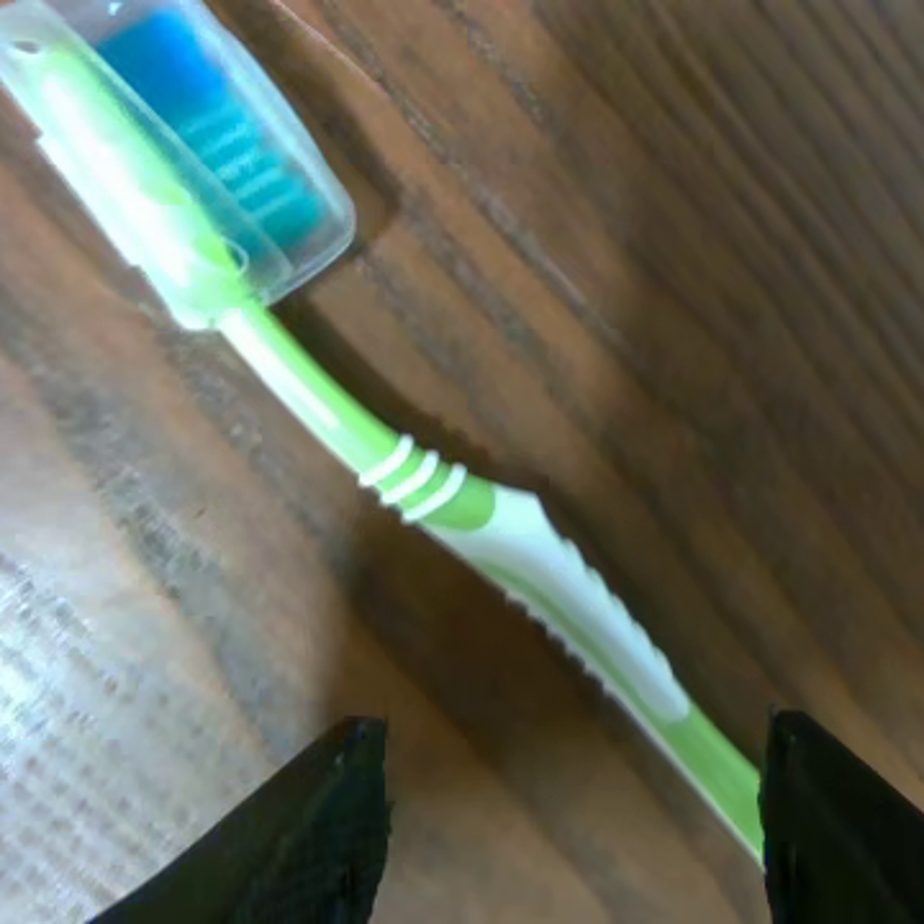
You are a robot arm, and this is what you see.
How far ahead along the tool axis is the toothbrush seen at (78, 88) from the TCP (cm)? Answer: ~2.4 centimeters
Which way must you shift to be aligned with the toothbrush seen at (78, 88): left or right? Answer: left
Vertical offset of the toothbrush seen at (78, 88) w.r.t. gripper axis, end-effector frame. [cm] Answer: up 6.9 centimeters
